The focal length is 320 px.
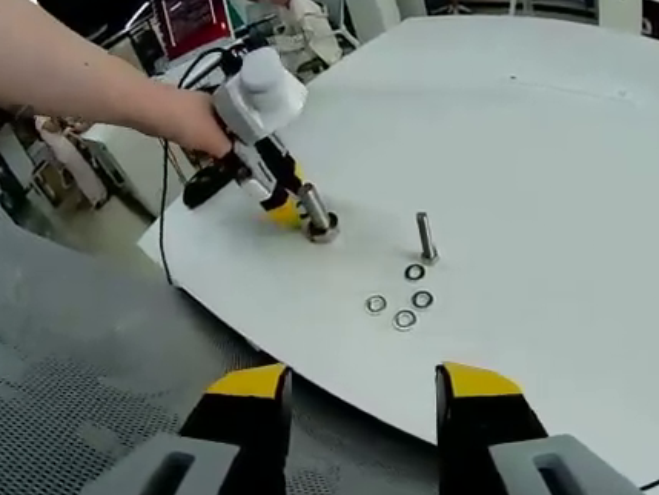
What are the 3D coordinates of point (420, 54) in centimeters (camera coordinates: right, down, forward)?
(21.6, -46.8, 66.8)

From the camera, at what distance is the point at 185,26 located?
0.644 meters

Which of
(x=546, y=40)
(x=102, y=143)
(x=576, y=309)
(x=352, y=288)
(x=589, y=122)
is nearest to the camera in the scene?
(x=576, y=309)

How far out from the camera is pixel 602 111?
0.342 meters

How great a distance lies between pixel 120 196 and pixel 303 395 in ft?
11.773

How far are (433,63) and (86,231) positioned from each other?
3.591 meters

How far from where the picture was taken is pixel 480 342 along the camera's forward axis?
0.765 feet

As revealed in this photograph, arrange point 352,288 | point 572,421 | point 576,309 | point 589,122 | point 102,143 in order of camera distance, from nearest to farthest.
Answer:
1. point 572,421
2. point 576,309
3. point 352,288
4. point 589,122
5. point 102,143

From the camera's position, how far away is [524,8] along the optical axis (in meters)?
3.109

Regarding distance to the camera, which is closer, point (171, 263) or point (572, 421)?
point (572, 421)

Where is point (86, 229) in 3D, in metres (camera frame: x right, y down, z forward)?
(-2.656, -0.138, 2.815)

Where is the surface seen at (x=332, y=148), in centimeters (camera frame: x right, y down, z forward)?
(0.4, -15.5, 49.2)

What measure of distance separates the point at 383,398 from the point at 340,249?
167mm

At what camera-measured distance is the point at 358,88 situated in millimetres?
620

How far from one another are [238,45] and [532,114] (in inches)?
23.49

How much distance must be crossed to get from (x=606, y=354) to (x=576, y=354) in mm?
28

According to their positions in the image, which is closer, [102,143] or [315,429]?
[315,429]

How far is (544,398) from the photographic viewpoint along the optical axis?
18.3 cm

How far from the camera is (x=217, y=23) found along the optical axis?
580mm

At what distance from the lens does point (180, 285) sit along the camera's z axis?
0.404m

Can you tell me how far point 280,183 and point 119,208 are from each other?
319.3 cm

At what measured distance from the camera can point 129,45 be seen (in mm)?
3410
